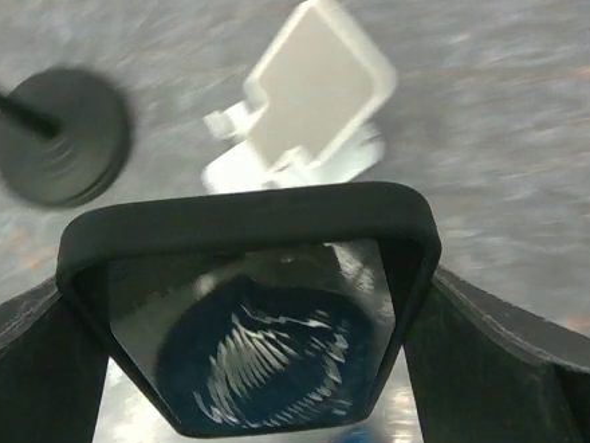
I'd like to know which is nearer the camera: the spot at [537, 364] or the spot at [275, 293].
Answer: The spot at [537, 364].
Could you work out the distance between the spot at [275, 293] and the spot at [578, 14]?
Answer: 35.2 centimetres.
Using depth, how far is the spot at [146, 442] from the spot at [70, 270]?
Answer: 29.2 centimetres.
From the spot at [101, 171], how far is the spot at [479, 387]?
Answer: 33.0 centimetres.
For this image, determine the depth of the spot at [70, 270].
Answer: 9.5 centimetres.
Identify whichever of the spot at [101, 171] and the spot at [479, 387] lies farther from the camera.
Answer: The spot at [101, 171].
